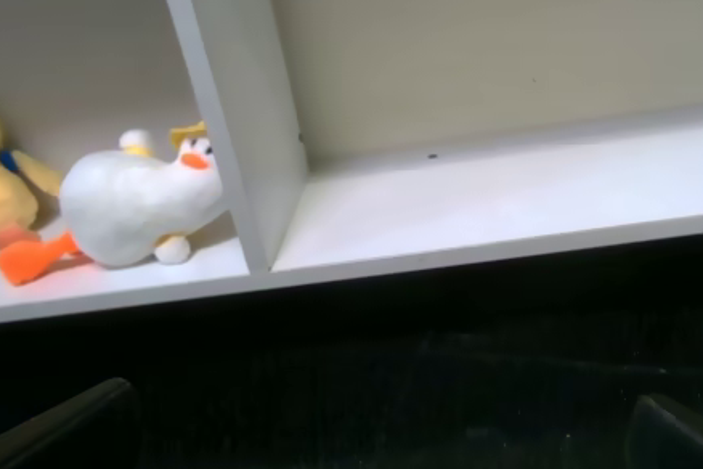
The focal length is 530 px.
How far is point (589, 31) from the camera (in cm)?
44.9
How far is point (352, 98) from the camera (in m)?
0.467
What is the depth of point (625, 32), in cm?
45.1
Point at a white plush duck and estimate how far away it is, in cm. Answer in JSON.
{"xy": [142, 201], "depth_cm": 32.7}
